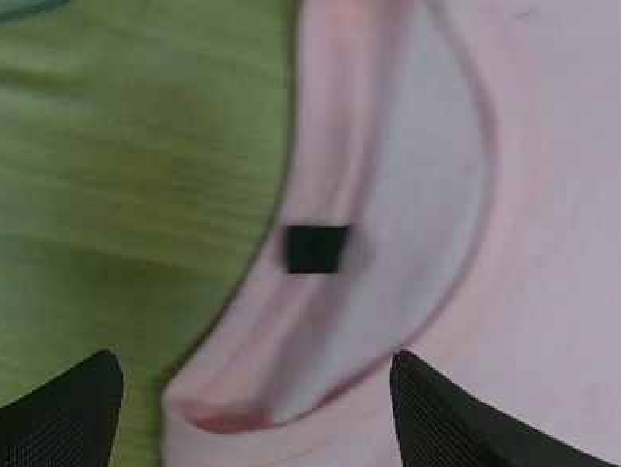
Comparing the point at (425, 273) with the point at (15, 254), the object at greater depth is the point at (425, 273).
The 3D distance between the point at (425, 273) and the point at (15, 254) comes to five inches.
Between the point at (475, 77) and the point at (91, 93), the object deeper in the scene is the point at (475, 77).
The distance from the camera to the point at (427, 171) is nine inches.
